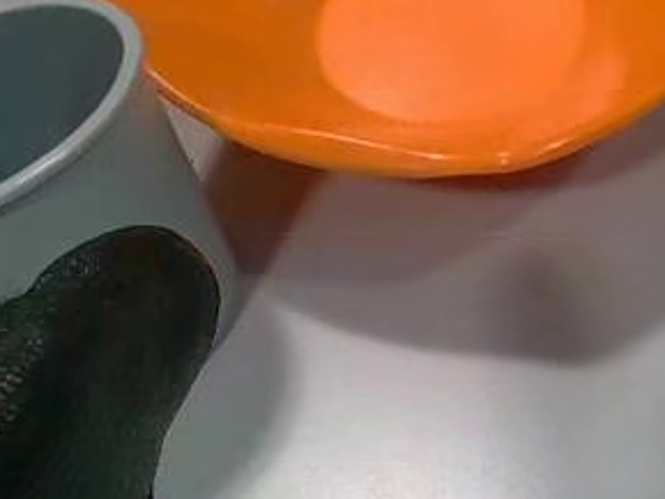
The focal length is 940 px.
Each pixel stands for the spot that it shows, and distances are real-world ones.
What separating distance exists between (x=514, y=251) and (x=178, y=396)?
0.173 m

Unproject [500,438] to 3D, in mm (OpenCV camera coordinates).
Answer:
(40, 45, 222)

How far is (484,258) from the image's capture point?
0.257m

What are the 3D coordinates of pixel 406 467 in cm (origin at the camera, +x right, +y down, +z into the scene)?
(1.8, 5.2, 22.5)

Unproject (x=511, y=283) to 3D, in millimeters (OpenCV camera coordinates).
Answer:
(48, 9, 249)

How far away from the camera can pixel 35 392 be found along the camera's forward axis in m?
0.070

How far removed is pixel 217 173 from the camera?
30.7 centimetres

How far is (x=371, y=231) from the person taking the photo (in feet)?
0.898

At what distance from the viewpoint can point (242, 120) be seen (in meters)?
0.238

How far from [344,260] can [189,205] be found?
5.2 cm

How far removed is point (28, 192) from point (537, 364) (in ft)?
0.408

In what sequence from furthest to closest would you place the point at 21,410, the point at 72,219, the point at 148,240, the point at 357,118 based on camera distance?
the point at 357,118 → the point at 72,219 → the point at 148,240 → the point at 21,410

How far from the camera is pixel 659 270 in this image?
0.239 metres

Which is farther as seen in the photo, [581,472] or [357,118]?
[357,118]

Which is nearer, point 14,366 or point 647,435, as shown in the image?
point 14,366

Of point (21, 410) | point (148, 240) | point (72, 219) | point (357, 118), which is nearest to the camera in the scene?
point (21, 410)

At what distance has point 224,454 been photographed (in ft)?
0.789

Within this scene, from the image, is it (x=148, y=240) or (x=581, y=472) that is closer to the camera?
(x=148, y=240)

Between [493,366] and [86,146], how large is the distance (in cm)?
11.0

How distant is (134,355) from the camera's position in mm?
83

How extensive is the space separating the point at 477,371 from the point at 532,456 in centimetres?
2.7

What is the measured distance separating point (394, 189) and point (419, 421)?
0.259 feet

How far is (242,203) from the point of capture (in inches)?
11.61
